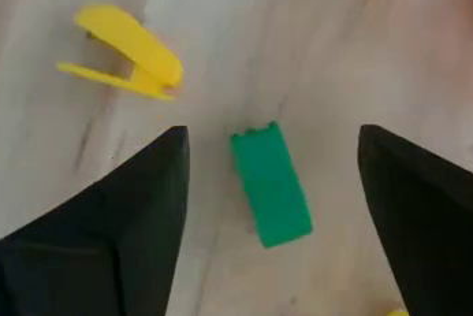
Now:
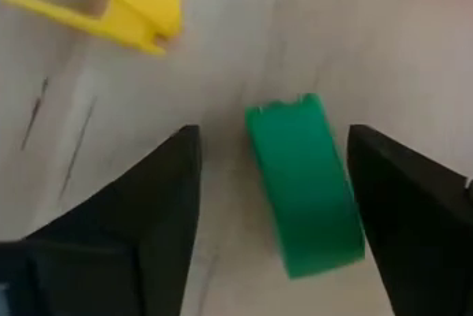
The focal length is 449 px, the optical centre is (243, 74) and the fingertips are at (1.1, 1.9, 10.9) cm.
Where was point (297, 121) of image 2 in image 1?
[265, 143]
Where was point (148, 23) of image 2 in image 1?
[159, 81]
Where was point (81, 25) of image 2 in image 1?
[115, 84]
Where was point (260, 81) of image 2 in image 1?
[239, 114]
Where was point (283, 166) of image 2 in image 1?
[256, 172]
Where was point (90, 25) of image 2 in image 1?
[121, 84]
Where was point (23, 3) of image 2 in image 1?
[77, 72]
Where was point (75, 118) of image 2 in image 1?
[112, 146]
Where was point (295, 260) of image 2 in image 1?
[267, 236]
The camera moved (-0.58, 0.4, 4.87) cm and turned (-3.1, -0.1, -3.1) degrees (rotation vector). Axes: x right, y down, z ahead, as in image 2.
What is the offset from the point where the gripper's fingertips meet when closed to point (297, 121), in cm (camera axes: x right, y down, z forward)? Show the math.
Match in image 1: (265, 143)
Lens distortion: small
Without the rotation = (265, 143) rotated by (3.1, 0.1, 3.1) degrees = (263, 119)
Disparity in x = 263 − 297 = -34 px
Pixels from centre = 263 − 243 = 20 px
Depth = (focal length × move right − pixels from centre × move ahead) ÷ disparity = (449 × (-0.58) − 20 × 4.87) ÷ (-34) = (-260.42 − 97.4) ÷ (-34) = -357.82 ÷ (-34) = 10.5 cm
Right of the camera = (x − centre x) × depth ÷ focal length = (297 − 243) × 10.5 ÷ 449 = 1.3 cm
Down from the camera = (y − centre y) × depth ÷ focal length = (121 − 74) × 10.5 ÷ 449 = 1.1 cm
From the fingertips = (right, down, depth) − fingertips = (1.3, 1.1, 10.5) − (1.1, 1.9, 10.9) = (0.2, -0.8, -0.4) cm
If I closed now, would that point be between the fingertips? yes
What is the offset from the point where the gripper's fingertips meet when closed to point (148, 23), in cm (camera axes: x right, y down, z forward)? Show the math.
Match in image 1: (159, 81)
Lens distortion: small
Without the rotation = (159, 81) rotated by (3.1, 0.1, 3.1) degrees = (160, 52)
Disparity in y = 52 − 23 = 29 px
Pixels from centre = 52 − 74 = -22 px
Depth = (focal length × move down − pixels from centre × move ahead) ÷ disparity = (449 × 0.4 − (-22) × 4.87) ÷ 29 = (179.6 − (-107.14)) ÷ 29 = 286.74 ÷ 29 = 9.9 cm
Right of the camera = (x − centre x) × depth ÷ focal length = (148 − 243) × 9.9 ÷ 449 = -2.1 cm
Down from the camera = (y − centre y) × depth ÷ focal length = (23 − 74) × 9.9 ÷ 449 = -1.1 cm
From the fingertips = (right, down, depth) − fingertips = (-2.1, -1.1, 9.9) − (1.1, 1.9, 10.9) = (-3.2, -3.0, -1.0) cm
If I closed now, would that point be between the fingertips? no
